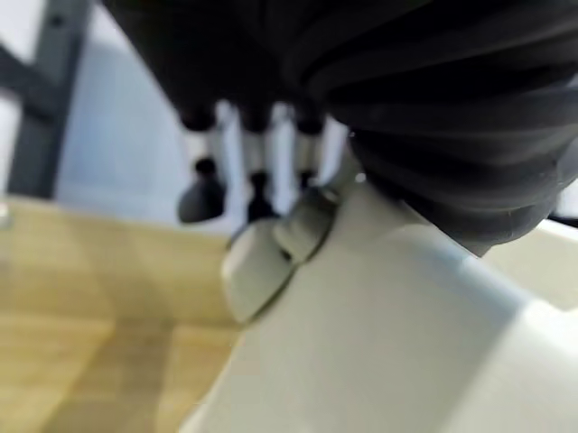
- Is point (245, 142) farther from the camera than point (505, 24), or is it the other way around?
- Point (245, 142)
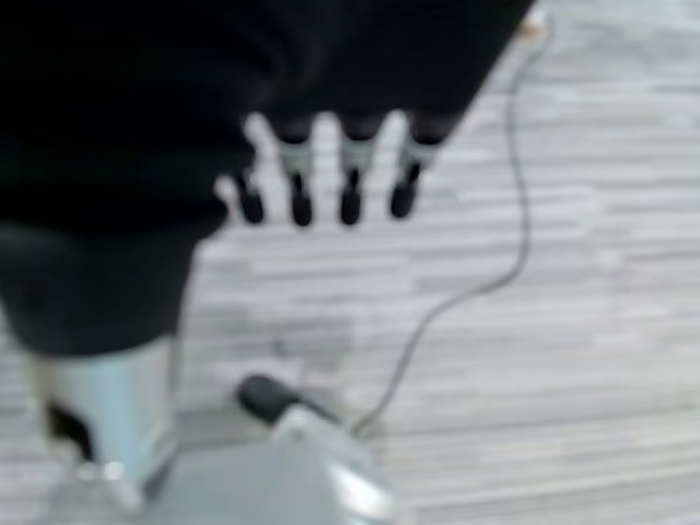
- Is point (632, 346) farther from the camera than point (497, 146), or is it the other way around?
- Point (497, 146)
